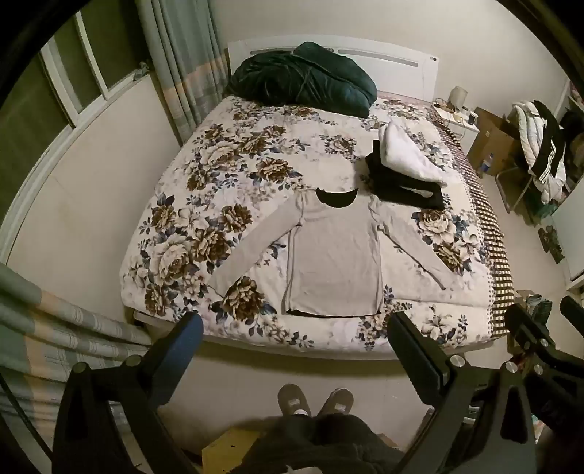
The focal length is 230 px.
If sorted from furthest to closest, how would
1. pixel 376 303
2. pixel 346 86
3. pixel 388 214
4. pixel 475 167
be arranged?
1. pixel 475 167
2. pixel 346 86
3. pixel 388 214
4. pixel 376 303

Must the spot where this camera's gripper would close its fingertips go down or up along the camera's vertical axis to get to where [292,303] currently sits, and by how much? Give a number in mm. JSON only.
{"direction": "down", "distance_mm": 133}

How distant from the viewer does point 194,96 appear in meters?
1.186

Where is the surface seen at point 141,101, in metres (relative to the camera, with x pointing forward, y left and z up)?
(0.855, 0.868, 0.839)

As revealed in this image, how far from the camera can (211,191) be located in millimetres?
877

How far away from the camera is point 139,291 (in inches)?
27.82

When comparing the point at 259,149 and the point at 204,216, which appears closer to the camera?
the point at 204,216

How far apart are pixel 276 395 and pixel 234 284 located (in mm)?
641

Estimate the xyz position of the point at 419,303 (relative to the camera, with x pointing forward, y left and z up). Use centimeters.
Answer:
(64.7, -42.3, -18.8)

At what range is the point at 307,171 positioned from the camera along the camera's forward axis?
0.915 meters

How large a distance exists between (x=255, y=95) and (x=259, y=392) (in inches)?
68.33

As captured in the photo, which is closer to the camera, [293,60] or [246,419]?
[246,419]

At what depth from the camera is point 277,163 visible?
3.081 feet

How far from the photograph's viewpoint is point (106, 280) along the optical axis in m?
0.817

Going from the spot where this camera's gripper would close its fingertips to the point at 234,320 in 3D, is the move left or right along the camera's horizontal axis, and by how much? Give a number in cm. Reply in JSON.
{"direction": "left", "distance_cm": 17.9}

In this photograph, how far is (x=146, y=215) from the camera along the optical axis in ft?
2.805

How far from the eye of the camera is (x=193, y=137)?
1088mm

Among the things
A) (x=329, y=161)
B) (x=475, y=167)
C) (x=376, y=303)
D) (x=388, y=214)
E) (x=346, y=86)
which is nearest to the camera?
(x=376, y=303)

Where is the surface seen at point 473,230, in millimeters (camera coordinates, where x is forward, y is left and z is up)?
(732, -782, 73)

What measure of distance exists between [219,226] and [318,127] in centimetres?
75.3

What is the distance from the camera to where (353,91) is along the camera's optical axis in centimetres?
109.5

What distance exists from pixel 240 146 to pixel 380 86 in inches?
52.61

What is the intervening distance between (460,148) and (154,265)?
5.876 feet

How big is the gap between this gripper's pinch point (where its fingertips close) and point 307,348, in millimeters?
581

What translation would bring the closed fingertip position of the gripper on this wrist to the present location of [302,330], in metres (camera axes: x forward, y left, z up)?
(0.510, -0.028, -0.213)

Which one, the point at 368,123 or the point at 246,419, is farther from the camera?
the point at 368,123

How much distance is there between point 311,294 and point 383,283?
0.241 meters
